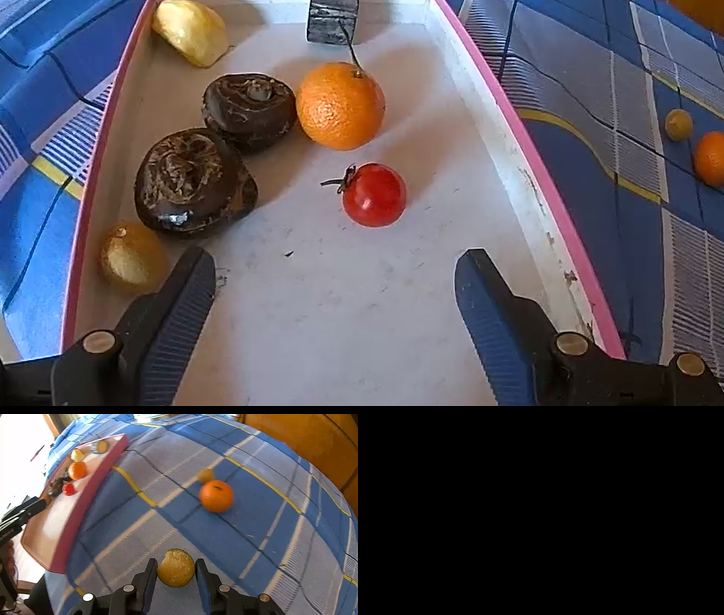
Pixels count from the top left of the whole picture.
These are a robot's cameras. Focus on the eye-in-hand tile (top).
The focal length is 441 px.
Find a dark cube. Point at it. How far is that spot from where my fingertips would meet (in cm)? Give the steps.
Where the fingertips would meet: pixel (333, 253), depth ~ 13.1 cm
Dark cube: pixel (334, 14), depth ~ 24.7 cm
Forward = object depth - fingertip depth = 24.7 - 13.1 = 11.6 cm
Right of the fingertips ~ 0.0 cm
Down from the fingertips ~ -10.6 cm
Distance = sqrt(forward**2 + right**2 + down**2) = sqrt(11.6**2 + 0.0**2 + (-10.6)**2) = 15.7 cm
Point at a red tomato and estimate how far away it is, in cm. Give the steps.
Position in the image: (373, 195)
Opposite edges: (349, 166), (395, 221)
Span in pixels = sqrt((395 - 349)**2 + (221 - 166)**2) = 72 px
Real span ~ 2.9 cm
Depth = focal length * real span / span in pixels = 441 * 2.9 / 72 = 17.8 cm
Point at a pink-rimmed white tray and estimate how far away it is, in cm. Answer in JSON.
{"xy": [488, 74], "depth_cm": 22.2}
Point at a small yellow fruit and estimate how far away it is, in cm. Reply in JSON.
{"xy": [132, 258], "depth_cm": 14.2}
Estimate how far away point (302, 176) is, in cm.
20.1
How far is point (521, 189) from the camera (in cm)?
19.1
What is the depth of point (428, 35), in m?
0.287
